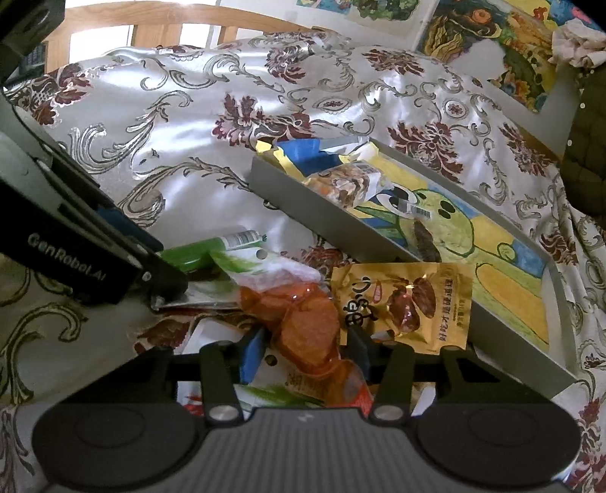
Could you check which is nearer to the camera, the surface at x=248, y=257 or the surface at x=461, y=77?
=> Looking at the surface at x=248, y=257 and the surface at x=461, y=77, what sits nearer the lens is the surface at x=248, y=257.
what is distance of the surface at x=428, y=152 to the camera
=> Judging by eye, the surface at x=428, y=152 is 44.8 centimeters from the camera.
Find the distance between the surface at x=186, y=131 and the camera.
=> Seen from the camera, the surface at x=186, y=131 lies at a depth of 24.1 centimeters.
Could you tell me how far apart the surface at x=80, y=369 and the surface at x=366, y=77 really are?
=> A straight line from the surface at x=80, y=369 to the surface at x=366, y=77 would be 62.4 centimeters long.
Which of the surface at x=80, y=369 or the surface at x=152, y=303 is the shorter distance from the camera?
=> Checking the surface at x=80, y=369 against the surface at x=152, y=303, the one with less depth is the surface at x=80, y=369.
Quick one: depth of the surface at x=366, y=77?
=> Seen from the camera, the surface at x=366, y=77 lies at a depth of 47.9 centimeters.
